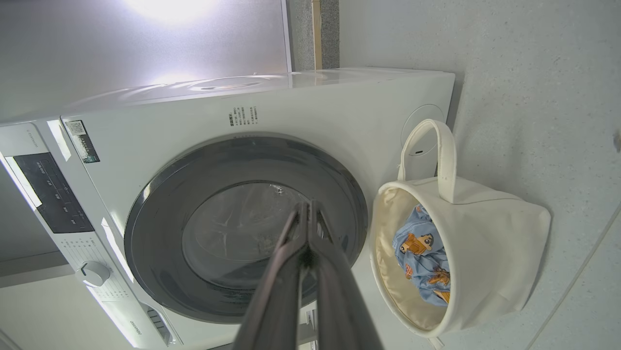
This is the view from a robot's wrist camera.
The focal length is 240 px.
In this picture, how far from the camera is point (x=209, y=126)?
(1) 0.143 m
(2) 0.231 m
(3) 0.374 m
(3)
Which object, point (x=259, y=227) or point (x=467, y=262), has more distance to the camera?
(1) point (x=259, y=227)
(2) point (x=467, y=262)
(1)
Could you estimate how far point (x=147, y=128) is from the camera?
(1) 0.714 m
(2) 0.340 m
(2)
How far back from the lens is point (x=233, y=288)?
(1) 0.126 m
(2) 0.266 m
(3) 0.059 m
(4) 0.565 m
(4)
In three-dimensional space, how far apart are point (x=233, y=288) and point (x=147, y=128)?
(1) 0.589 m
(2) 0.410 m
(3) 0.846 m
(2)
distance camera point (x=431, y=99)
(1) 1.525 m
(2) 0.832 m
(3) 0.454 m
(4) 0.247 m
(3)
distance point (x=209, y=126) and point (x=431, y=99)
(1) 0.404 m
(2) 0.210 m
(1)
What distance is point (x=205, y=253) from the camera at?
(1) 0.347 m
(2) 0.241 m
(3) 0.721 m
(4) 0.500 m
(4)
